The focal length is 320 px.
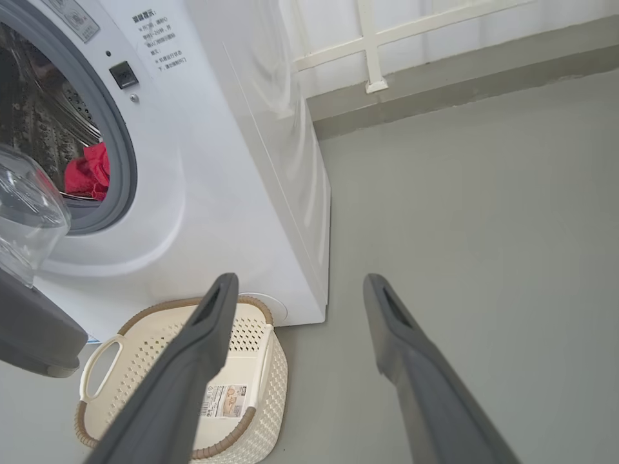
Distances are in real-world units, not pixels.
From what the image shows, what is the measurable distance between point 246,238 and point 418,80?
3.501ft

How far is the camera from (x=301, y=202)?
1.859ft

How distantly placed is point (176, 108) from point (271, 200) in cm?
14.8

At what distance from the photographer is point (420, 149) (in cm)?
100.3

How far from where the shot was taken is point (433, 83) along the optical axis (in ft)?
3.797

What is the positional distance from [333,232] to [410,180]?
27.0 centimetres

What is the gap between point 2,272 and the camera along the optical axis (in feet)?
0.695

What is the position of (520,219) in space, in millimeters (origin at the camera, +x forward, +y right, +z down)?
(674, 437, -25)

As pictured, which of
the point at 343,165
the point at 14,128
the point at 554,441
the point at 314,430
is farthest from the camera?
the point at 343,165

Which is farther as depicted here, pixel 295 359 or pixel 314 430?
pixel 295 359

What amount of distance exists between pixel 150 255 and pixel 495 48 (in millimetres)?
1395

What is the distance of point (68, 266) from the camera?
1.772 feet

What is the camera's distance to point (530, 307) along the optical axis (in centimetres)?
52.3

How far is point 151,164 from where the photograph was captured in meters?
0.405

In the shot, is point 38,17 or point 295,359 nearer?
point 38,17

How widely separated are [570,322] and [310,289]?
1.327 ft

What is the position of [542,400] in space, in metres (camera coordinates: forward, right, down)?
(0.417, 0.317, 0.229)

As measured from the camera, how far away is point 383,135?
1.149 meters

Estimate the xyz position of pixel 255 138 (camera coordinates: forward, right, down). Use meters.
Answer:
(0.390, -0.067, -0.113)

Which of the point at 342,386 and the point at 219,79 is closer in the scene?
the point at 219,79

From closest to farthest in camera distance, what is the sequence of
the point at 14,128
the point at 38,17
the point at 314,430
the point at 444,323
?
the point at 38,17
the point at 314,430
the point at 444,323
the point at 14,128

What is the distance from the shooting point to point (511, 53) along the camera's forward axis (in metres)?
1.148

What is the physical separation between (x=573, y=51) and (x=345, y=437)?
1291 mm
